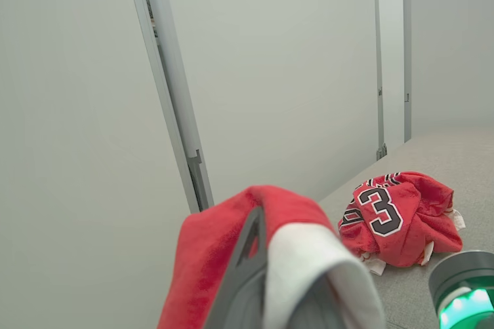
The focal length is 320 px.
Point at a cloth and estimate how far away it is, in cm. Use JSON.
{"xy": [399, 225], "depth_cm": 42.8}
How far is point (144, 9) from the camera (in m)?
0.617
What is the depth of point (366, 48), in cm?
133.2
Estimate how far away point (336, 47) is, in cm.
116.2
